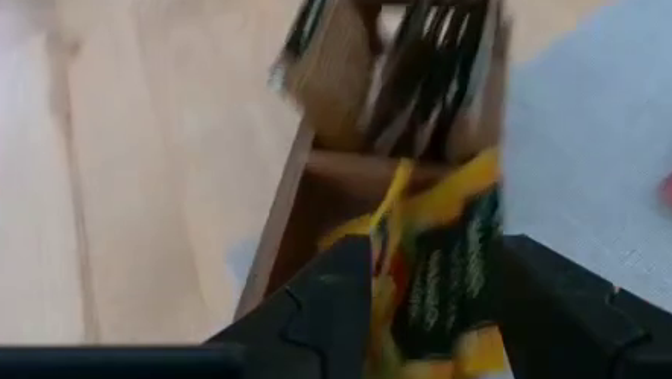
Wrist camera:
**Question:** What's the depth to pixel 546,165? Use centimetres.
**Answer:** About 21.9 centimetres.

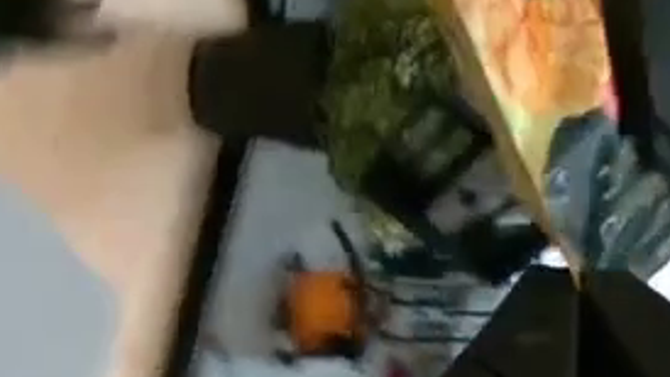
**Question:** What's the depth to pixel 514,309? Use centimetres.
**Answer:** About 8.5 centimetres.

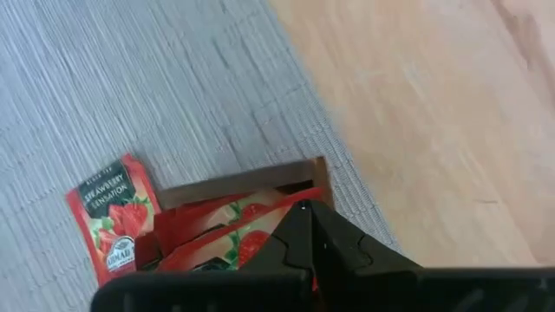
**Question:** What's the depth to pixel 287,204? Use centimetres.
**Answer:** About 10.8 centimetres.

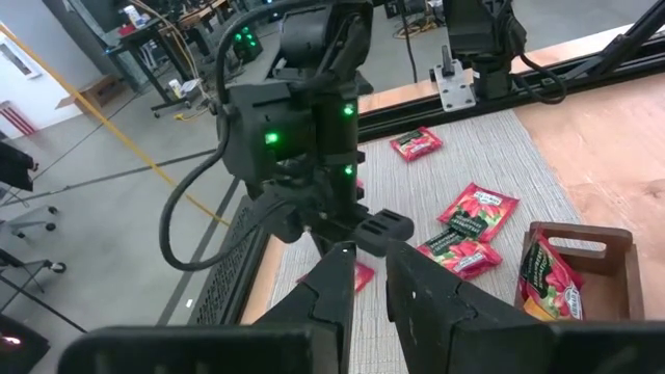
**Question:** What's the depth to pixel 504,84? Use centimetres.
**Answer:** About 51.5 centimetres.

